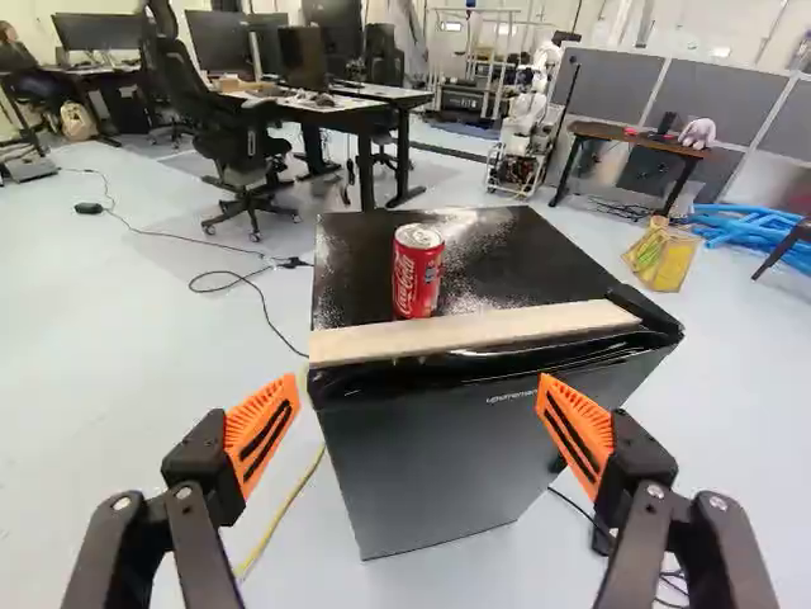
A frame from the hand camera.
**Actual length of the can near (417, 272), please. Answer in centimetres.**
approx. 11.8 cm

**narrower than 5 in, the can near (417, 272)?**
yep

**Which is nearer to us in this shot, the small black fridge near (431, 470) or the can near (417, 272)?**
the can

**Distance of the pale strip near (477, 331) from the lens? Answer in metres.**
approx. 0.380 m

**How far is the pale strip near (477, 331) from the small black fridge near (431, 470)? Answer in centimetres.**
approx. 25.8 cm

